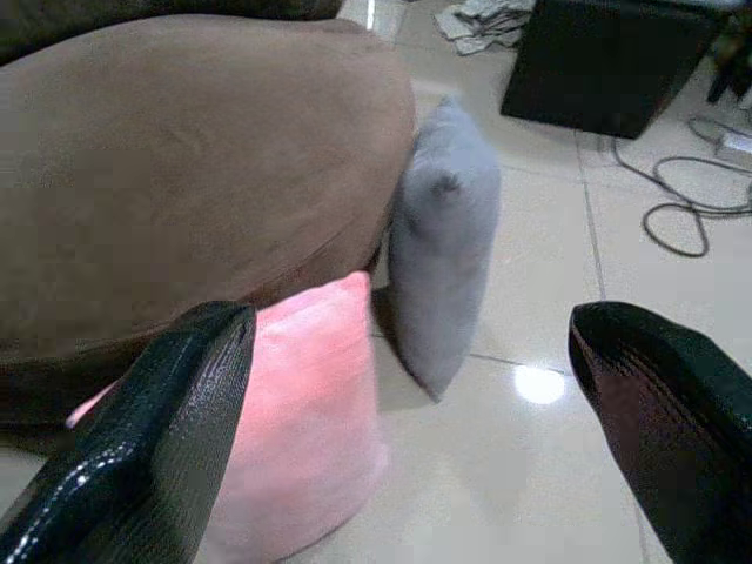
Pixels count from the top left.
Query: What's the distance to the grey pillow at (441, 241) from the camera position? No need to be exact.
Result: 59 centimetres.
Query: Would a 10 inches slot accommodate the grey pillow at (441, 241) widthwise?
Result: Yes.
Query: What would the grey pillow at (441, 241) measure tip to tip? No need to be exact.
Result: 42 centimetres.
